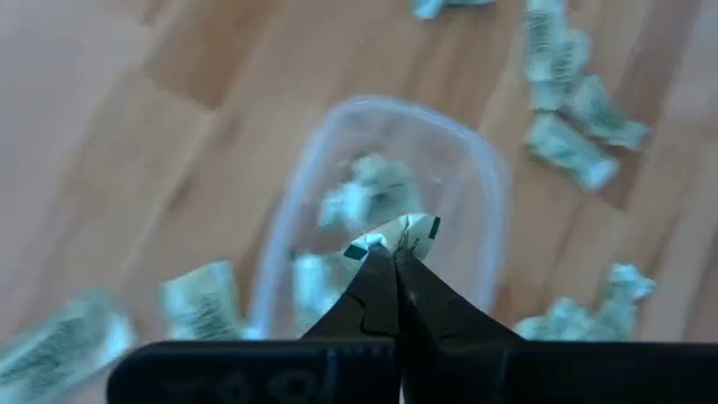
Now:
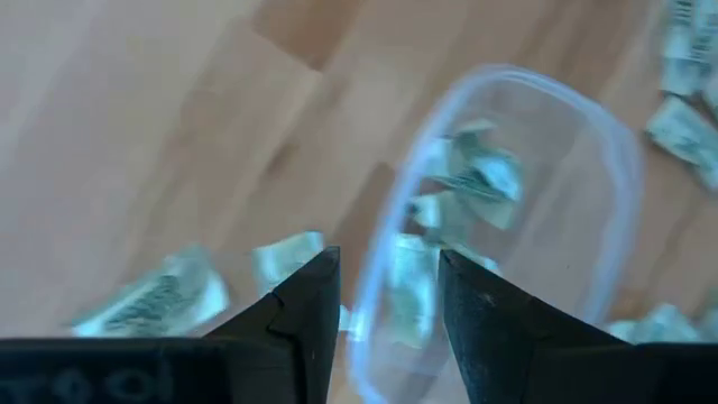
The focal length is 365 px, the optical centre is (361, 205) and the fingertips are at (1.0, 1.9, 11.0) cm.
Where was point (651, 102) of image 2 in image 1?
[525, 119]
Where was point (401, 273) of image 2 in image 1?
[310, 291]
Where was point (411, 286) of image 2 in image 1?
[319, 303]
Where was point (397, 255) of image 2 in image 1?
[304, 275]
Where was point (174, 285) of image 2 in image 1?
[78, 329]
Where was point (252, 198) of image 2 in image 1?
[156, 234]
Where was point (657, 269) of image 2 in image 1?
[554, 267]
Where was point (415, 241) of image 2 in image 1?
[318, 261]
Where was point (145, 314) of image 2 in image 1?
[48, 360]
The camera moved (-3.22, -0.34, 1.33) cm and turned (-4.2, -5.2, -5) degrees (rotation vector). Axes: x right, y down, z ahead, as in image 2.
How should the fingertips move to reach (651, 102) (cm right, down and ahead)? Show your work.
In image 1: (525, 119)
Lens distortion: small
Without the rotation = (525, 119) rotated by (4.2, 5.2, 5) degrees = (579, 103)
Shift in x = 579 - 651 = -72 px
Pixels from centre = 579 - 361 = 218 px
Depth = (focal length * move right - pixels from centre * move ahead) / shift = (365 * (-3.22) - 218 * 1.33) / (-72) = (-1175.3 - 289.94) / (-72) = -1465.24 / (-72) = 20.4 cm
Right of the camera ≈ 16.4 cm
Down from the camera ≈ -5.8 cm
From the fingertips = (right, down, depth) - fingertips = (16.4, -5.8, 20.4) - (1.0, 1.9, 11.0) = (15.4, -7.7, 9.4) cm
If I closed now, would that point be between the fingertips? no
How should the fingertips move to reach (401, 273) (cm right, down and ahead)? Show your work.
In image 1: (310, 291)
Lens distortion: small
Without the rotation = (310, 291) rotated by (4.2, 5.2, 5) degrees = (338, 259)
Shift in x = 338 - 401 = -63 px
Pixels from centre = 338 - 361 = -23 px
Depth = (focal length * move right - pixels from centre * move ahead) / shift = (365 * (-3.22) - (-23) * 1.33) / (-63) = (-1175.3 - (-30.59)) / (-63) = -1144.71 / (-63) = 18.2 cm
Right of the camera = (x - centre x) * depth / focal length = (401 - 361) * 18.2 / 365 = 2.0 cm
Down from the camera = (y - centre y) * depth / focal length = (273 - 205) * 18.2 / 365 = 3.4 cm
From the fingertips = (right, down, depth) - fingertips = (2.0, 3.4, 18.2) - (1.0, 1.9, 11.0) = (1.0, 1.5, 7.2) cm
If I closed now, would that point be between the fingertips? no
